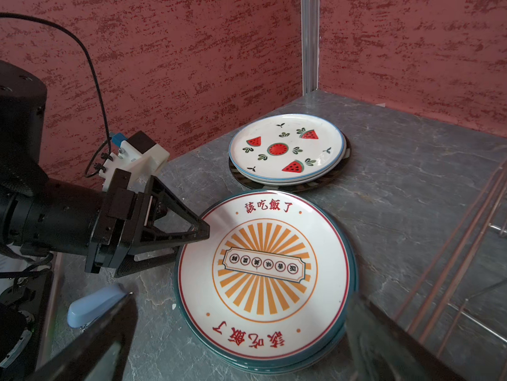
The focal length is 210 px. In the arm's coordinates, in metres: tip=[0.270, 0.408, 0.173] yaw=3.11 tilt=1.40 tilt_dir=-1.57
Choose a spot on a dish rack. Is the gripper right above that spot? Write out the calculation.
Dish rack: pixel (473, 310)
Where the gripper would land: below the image
Error right in the image ≈ 0.193 m
Error up in the image ≈ 0.046 m
Image right, in the arm's axes = (cos(yaw), sin(yaw)) = (cos(3.11), sin(3.11)) = (-1.000, 0.032)
Image up, in the arm's axes = (-sin(yaw), cos(yaw)) = (-0.032, -1.000)
Move = error right · image right + error up · image up = 0.193 · (-1.000, 0.032) + 0.046 · (-0.032, -1.000) = (-0.194, -0.040) m
Goal = tip + move = (0.270, 0.408) + (-0.194, -0.040) = (0.076, 0.368) m
Distance to move = √((-0.194)² + (-0.040)²) = 0.198 m
Lined up (within 0.02 m)? 0.198 ≥ 0.02, so no
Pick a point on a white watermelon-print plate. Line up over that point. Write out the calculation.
White watermelon-print plate: pixel (285, 147)
Where the gripper would land: below the image
Error right in the image ≈ 0.073 m
Error up in the image ≈ 0.321 m
Image right, in the arm's axes = (cos(yaw), sin(yaw)) = (cos(3.11), sin(3.11)) = (-1.000, 0.032)
Image up, in the arm's axes = (-sin(yaw), cos(yaw)) = (-0.032, -1.000)
Move = error right · image right + error up · image up = 0.073 · (-1.000, 0.032) + 0.321 · (-0.032, -1.000) = (-0.083, -0.319) m
Goal = tip + move = (0.270, 0.408) + (-0.083, -0.319) = (0.187, 0.089) m
Distance to move = √((-0.083)² + (-0.319)²) = 0.330 m
Lined up already (within 0.02 m)? 0.330 ≥ 0.02, so no
